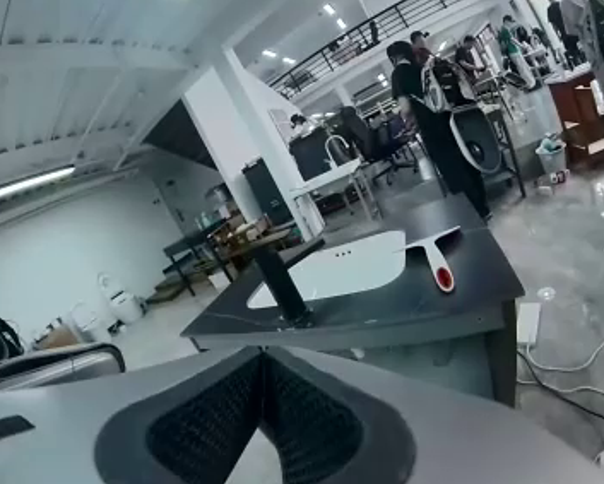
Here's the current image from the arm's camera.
closest between the spot at (x=88, y=188) and the spot at (x=271, y=318)	spot at (x=271, y=318)
distance from the spot at (x=156, y=40) to the squeegee @ (x=442, y=260) (centimeters)	304
